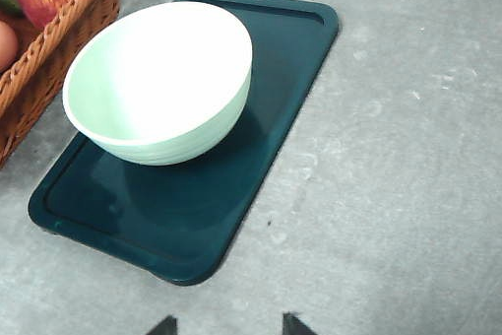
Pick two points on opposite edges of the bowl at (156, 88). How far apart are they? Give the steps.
Actual span ≈ 13.1 cm
Opposite edges: (64, 83), (249, 83)
Apparent span = 249 - 64 = 185 px
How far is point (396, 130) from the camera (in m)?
0.316
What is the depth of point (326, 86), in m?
0.348
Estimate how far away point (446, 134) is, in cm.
30.6
